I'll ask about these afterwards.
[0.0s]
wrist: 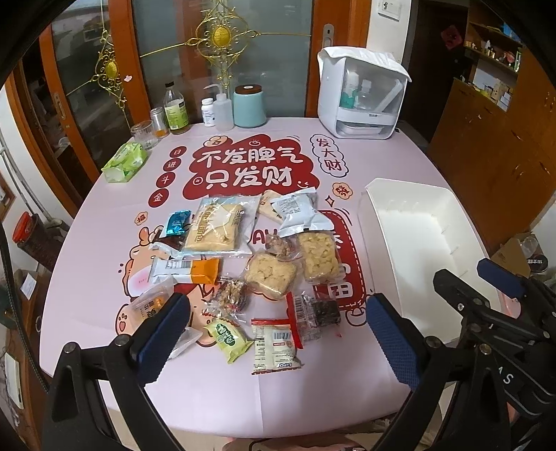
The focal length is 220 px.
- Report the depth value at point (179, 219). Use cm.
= 40.1
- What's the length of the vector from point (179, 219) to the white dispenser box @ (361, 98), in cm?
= 61.2
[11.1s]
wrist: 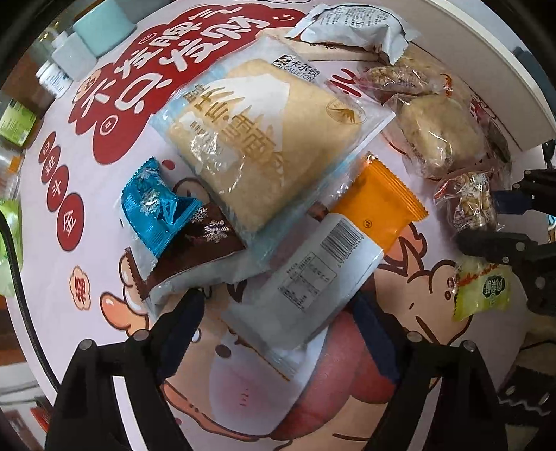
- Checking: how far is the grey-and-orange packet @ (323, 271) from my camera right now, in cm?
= 10.3
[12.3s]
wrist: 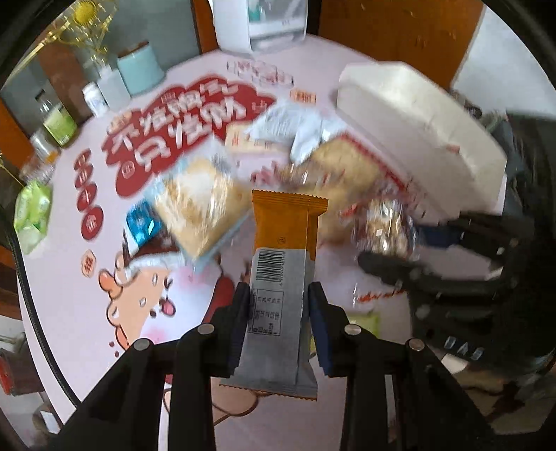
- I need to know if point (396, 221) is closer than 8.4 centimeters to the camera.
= no
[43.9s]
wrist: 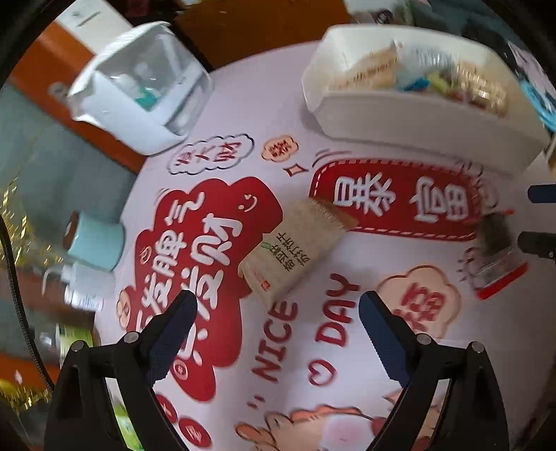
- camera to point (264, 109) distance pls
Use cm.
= 35.9
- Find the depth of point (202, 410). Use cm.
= 19.5
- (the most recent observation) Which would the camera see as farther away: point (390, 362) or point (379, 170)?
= point (379, 170)
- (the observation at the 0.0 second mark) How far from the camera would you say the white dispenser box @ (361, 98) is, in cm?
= 55.2
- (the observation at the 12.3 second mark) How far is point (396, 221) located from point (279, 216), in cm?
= 8.8
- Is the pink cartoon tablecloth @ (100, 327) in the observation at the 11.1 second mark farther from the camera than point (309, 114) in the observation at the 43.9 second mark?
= no
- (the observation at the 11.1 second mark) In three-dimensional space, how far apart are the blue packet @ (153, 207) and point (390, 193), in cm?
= 13.2
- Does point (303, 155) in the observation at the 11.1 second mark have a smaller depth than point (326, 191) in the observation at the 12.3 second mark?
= yes
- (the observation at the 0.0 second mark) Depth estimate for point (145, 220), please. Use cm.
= 42.6
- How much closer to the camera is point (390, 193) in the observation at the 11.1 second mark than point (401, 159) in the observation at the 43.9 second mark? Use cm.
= 11.5
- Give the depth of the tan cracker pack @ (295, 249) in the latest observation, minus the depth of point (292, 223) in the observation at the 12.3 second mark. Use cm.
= 8.7
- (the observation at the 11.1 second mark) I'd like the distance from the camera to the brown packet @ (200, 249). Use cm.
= 10.8
